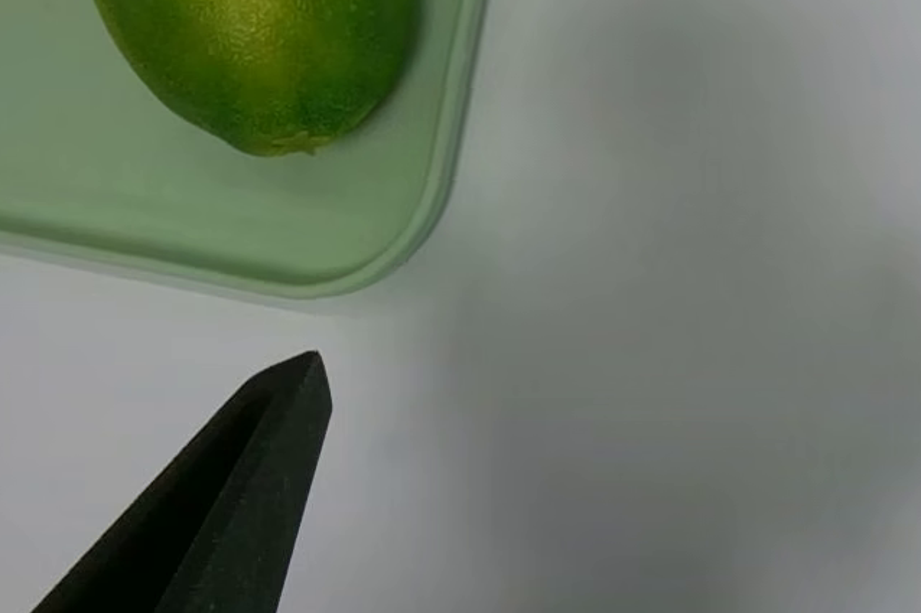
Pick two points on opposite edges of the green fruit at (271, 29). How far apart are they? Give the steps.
Physical span ~ 6.1 cm
Edges: (108, 29), (415, 29)
Span in pixels = 415 - 108 = 307 px
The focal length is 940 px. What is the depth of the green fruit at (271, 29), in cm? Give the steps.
Depth = focal length * physical span / span in pixels = 940 * 6.1 / 307 = 18.7 cm
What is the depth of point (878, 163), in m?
0.202
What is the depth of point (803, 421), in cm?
20.7
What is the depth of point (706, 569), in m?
0.212
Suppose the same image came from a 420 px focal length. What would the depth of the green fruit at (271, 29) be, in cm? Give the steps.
Depth = focal length * physical span / span in pixels = 420 * 6.1 / 307 = 8.3 cm
